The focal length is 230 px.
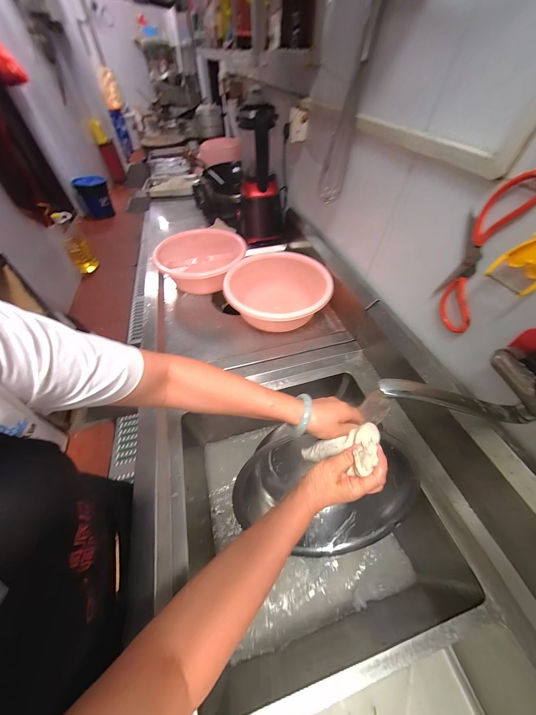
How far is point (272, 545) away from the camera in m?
0.296

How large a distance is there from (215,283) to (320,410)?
635 mm

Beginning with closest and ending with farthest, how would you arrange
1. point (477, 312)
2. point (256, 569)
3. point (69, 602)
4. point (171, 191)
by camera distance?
point (69, 602) < point (256, 569) < point (477, 312) < point (171, 191)

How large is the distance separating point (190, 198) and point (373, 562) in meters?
1.887

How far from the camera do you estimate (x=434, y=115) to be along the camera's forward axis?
44.1 cm

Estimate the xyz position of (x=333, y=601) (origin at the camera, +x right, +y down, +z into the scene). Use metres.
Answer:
(0.161, 0.599, 0.567)

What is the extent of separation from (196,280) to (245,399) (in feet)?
1.923

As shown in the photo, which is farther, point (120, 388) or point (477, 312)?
point (477, 312)

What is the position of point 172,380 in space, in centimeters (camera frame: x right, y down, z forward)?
(-13.5, 3.2, 32.6)

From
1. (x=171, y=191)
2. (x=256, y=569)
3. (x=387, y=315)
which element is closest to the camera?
(x=256, y=569)

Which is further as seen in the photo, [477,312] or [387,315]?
[387,315]

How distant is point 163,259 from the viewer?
1.029 meters

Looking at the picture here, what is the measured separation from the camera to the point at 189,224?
129.0 centimetres

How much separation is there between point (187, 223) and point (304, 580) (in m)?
1.587

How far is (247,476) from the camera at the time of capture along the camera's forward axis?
44.0cm

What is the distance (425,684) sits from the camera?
20.66 inches

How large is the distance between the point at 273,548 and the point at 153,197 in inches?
77.88

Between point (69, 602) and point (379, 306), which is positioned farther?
point (379, 306)

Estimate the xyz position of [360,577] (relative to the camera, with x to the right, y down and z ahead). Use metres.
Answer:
(0.236, 0.561, 0.589)

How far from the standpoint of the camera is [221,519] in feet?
2.201

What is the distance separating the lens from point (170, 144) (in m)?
1.888

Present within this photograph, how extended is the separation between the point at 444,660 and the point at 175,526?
708 millimetres

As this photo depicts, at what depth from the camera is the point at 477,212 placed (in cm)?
38.1
